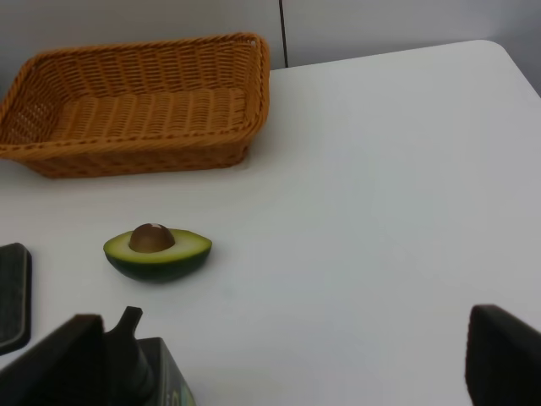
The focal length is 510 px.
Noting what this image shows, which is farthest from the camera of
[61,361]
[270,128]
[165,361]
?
[270,128]

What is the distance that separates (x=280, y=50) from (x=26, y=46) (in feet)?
1.077

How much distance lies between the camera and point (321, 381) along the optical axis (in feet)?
1.257

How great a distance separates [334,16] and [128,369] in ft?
1.718

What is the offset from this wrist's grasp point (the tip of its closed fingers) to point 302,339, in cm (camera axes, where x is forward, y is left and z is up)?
(28.8, -2.2, -7.5)

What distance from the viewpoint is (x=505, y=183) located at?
19.54 inches

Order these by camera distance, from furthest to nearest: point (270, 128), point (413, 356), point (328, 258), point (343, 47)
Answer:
point (343, 47), point (270, 128), point (328, 258), point (413, 356)

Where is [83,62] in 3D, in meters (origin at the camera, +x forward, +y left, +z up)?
(0.620, 0.223, 0.174)

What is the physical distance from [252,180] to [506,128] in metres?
0.278

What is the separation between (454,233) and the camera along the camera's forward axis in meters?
0.462

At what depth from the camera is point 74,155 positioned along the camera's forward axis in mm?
496

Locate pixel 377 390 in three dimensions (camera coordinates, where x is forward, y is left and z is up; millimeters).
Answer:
(374, -79, -134)

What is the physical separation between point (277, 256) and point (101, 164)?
0.214 m

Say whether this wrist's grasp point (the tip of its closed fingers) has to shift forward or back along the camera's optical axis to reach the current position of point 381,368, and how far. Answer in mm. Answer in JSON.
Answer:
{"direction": "forward", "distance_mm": 265}

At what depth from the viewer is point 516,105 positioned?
57.4cm

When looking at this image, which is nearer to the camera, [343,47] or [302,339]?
[302,339]

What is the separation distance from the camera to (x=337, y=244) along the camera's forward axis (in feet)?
1.538

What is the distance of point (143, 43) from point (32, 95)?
0.141 meters

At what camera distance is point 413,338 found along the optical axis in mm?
398

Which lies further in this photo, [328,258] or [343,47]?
[343,47]

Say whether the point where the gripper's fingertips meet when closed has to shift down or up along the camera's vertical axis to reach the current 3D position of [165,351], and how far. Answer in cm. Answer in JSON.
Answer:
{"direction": "down", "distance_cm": 5.8}

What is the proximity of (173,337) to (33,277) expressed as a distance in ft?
0.524

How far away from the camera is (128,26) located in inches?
25.50

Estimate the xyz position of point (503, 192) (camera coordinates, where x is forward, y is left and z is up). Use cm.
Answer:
(48.9, -22.3, 1.4)

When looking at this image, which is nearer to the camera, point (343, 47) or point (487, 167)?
point (487, 167)

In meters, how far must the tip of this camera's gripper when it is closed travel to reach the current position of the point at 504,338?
0.046

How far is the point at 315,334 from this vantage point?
16.11 inches
